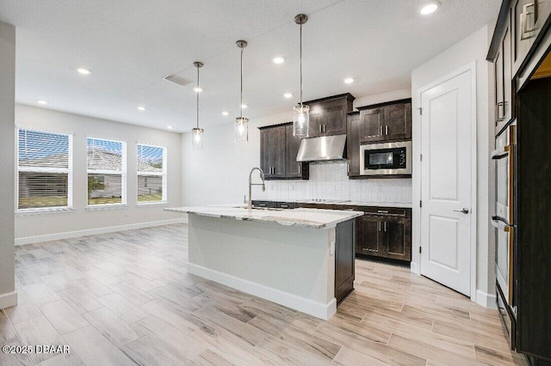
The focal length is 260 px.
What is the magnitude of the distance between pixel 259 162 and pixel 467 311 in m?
4.71

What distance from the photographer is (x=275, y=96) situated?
4770 millimetres

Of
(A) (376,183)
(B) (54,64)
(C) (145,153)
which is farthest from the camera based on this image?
(C) (145,153)

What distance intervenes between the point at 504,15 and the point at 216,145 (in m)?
6.25

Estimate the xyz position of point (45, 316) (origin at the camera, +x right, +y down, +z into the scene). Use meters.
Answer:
(-2.11, 1.23, 2.38)

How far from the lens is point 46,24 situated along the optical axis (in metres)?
2.60

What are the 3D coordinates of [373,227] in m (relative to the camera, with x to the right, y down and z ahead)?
(1.52, 0.69, 4.03)

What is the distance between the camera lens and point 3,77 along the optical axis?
8.20 feet

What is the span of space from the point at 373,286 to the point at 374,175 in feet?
6.10

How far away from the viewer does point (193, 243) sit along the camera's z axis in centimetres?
350

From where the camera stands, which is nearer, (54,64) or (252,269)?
(252,269)

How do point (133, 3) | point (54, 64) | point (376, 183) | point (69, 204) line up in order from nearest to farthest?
point (133, 3), point (54, 64), point (376, 183), point (69, 204)

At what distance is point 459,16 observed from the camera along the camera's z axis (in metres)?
2.45

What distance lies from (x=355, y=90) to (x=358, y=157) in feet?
3.77

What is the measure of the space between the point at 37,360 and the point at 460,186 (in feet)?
13.3

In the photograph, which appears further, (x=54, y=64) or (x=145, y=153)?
(x=145, y=153)

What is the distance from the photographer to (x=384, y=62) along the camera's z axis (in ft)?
11.1

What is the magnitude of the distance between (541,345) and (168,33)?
3979mm

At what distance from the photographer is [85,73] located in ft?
12.3

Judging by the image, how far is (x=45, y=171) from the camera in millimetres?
5453

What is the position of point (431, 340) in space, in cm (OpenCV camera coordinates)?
(122, 123, 202)

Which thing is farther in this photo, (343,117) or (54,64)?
(343,117)

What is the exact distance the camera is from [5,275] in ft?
8.31
